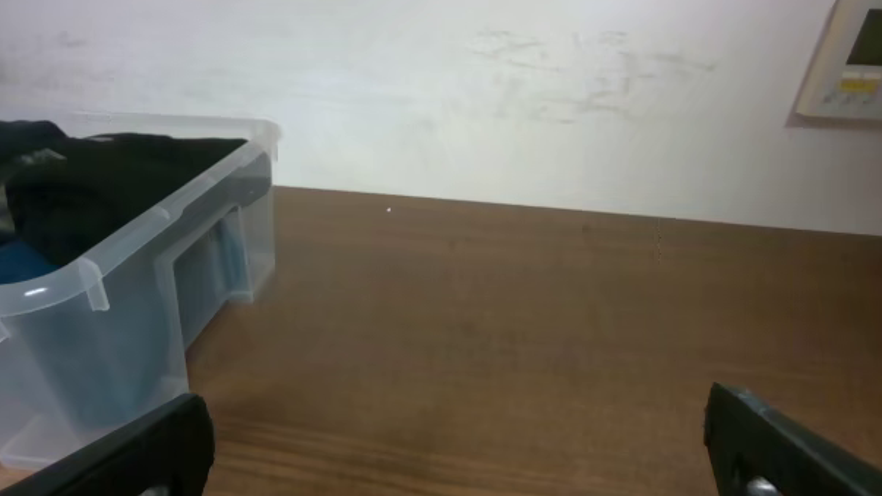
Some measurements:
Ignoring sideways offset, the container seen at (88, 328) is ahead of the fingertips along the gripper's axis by 12.2 cm.
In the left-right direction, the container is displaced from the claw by 17.4 cm left.
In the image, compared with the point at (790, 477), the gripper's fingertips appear higher.
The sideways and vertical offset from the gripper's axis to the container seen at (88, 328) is 17.4 cm left and 6.3 cm down.
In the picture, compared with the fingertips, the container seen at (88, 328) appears higher.
